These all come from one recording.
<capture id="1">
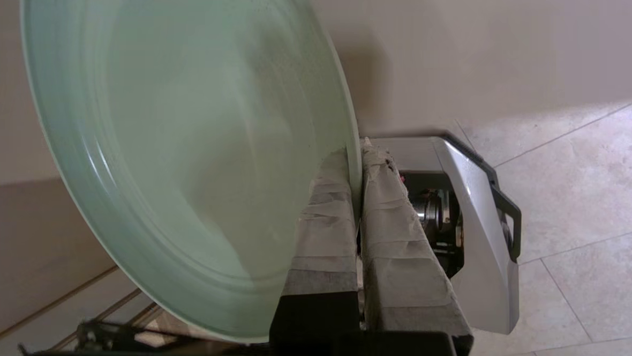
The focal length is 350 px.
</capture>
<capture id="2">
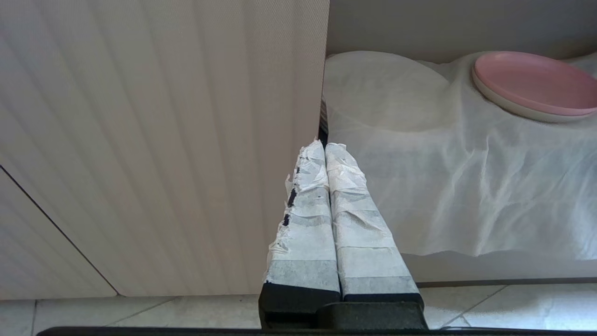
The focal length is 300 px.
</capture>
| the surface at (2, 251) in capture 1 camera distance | 1.31 metres. |
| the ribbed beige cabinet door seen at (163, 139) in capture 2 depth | 0.37 metres. |
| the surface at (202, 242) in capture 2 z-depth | 0.52 metres. |
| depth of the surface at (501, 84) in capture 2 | 0.52 metres. |
